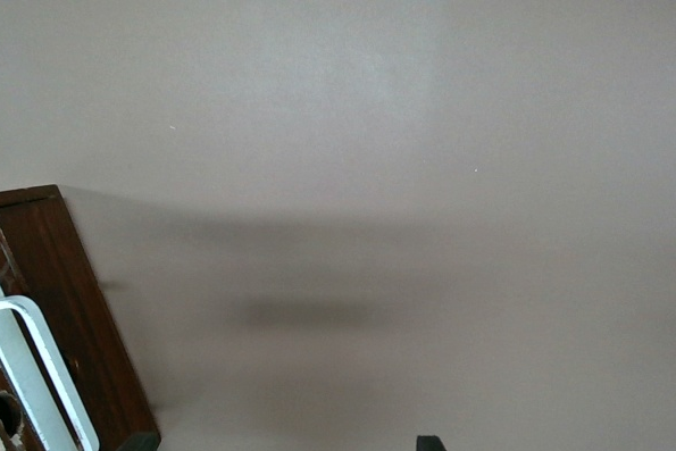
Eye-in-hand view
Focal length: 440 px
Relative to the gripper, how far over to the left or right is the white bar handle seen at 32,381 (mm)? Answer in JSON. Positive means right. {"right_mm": -234}
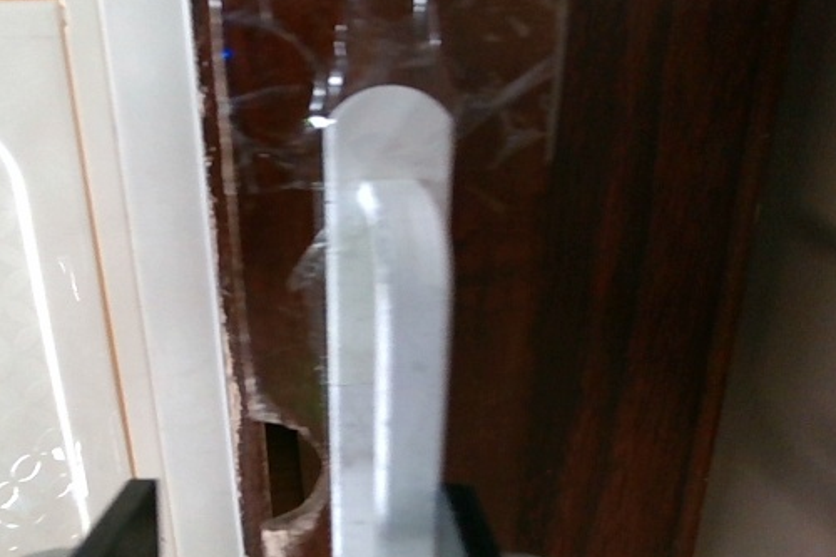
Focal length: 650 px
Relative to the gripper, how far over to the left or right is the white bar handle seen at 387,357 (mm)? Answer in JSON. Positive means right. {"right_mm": 22}
